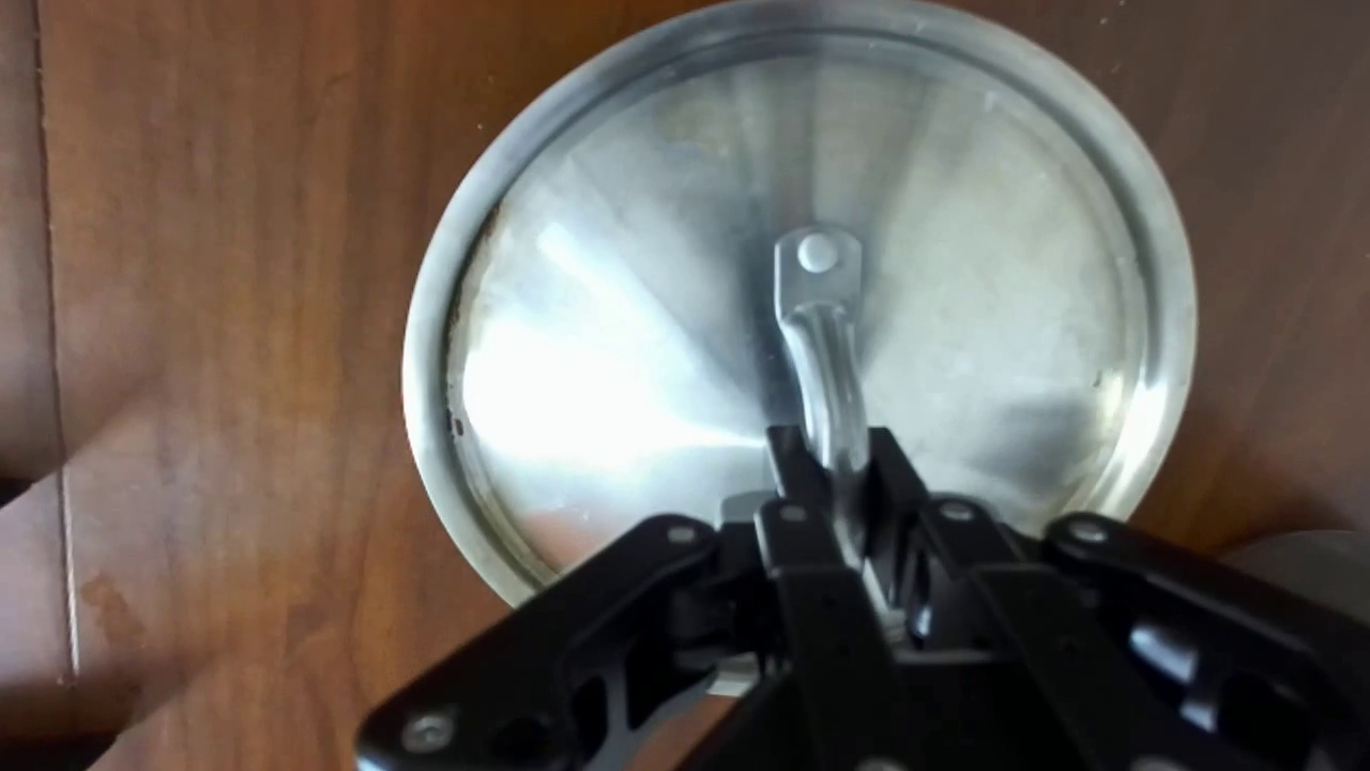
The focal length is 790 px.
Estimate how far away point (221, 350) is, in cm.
20.2
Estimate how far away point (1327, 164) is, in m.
0.225
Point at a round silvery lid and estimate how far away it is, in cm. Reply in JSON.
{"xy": [872, 121], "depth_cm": 16.3}
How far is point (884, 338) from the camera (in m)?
0.173
